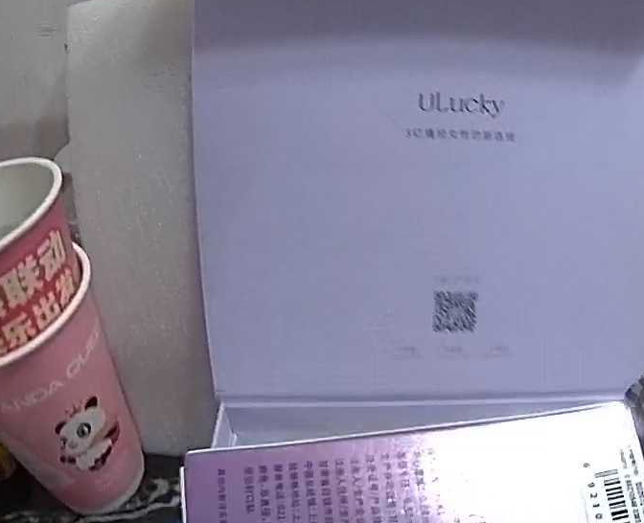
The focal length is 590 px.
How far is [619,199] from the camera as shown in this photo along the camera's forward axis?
23.4 cm

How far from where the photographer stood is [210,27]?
0.769 ft

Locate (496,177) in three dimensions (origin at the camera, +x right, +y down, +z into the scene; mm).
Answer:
(72, -36, 238)

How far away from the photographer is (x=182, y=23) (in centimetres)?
23.7

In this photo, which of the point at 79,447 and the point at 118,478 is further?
the point at 118,478

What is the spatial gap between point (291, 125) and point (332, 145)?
0.062 ft

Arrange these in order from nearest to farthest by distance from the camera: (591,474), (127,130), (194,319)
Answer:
(591,474), (127,130), (194,319)

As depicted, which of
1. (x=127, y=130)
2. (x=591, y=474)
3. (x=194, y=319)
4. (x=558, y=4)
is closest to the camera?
(x=591, y=474)

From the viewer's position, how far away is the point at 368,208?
9.72 inches

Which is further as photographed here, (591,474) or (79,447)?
(79,447)

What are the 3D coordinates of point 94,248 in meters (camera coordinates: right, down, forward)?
(-0.109, -0.009, 0.266)

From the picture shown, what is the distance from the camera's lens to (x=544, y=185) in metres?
0.236

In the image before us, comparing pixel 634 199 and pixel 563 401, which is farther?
pixel 563 401

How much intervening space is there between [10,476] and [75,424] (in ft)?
0.388

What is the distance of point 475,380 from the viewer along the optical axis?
26.2cm

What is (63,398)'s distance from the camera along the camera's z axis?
23.5cm

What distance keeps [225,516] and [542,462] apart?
61 mm

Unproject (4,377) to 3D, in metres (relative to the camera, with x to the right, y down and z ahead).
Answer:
(-0.130, 0.041, 0.210)

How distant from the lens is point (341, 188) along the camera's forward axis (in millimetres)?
246

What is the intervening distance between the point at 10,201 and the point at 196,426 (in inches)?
6.07

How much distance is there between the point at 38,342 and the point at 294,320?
112 mm

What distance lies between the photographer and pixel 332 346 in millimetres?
264

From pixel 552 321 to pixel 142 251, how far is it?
19.1cm
